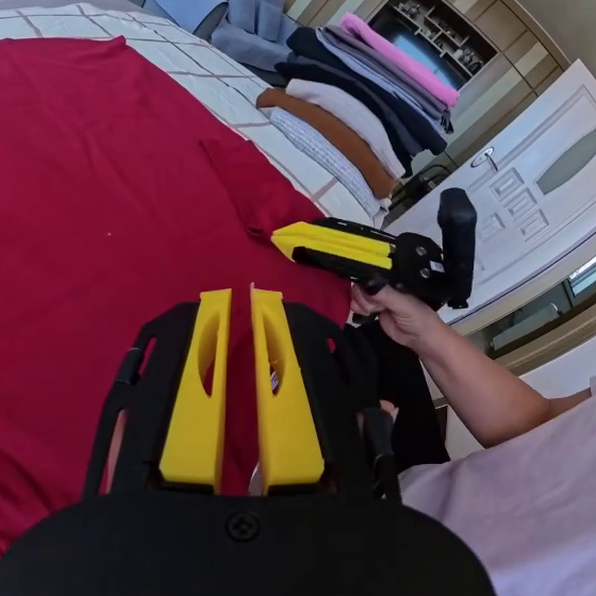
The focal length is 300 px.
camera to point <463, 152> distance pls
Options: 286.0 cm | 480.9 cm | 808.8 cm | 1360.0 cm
286.0 cm
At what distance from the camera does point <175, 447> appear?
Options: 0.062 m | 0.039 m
0.062 m
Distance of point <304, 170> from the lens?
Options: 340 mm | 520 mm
520 mm
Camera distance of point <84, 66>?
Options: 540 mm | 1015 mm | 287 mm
287 mm
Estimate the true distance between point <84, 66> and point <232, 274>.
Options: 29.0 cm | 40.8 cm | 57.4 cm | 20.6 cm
40.8 cm
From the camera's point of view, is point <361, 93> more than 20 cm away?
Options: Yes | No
Yes
